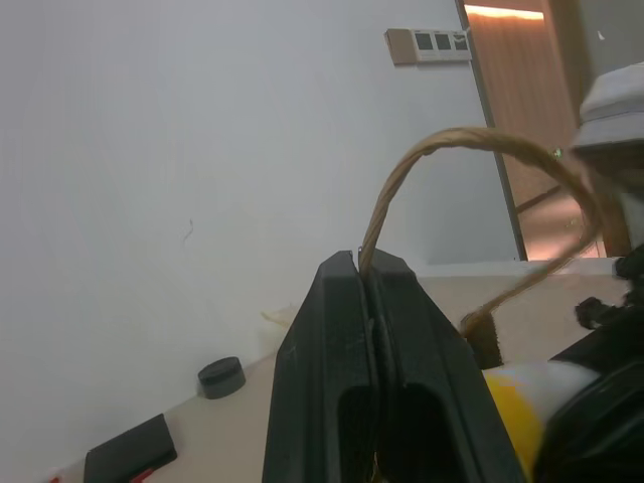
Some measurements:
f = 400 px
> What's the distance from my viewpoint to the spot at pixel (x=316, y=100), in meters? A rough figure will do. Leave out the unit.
0.83
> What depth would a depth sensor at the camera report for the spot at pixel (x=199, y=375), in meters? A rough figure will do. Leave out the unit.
0.60
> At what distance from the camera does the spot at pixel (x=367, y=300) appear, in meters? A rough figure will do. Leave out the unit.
0.07
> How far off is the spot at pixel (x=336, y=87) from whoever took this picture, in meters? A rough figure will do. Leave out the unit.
0.86
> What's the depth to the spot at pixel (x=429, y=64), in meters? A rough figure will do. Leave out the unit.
1.06
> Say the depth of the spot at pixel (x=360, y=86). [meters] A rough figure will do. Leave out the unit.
0.90
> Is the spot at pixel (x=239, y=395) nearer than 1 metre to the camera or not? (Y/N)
Y.
